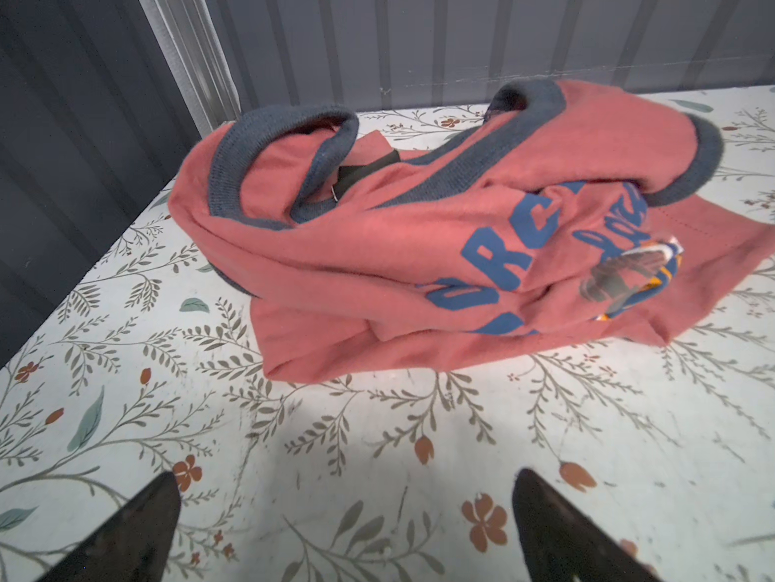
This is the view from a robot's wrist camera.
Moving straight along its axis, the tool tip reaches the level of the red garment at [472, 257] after 0.062 meters.
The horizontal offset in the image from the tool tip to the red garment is 0.051 meters right.
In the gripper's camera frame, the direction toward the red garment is up.
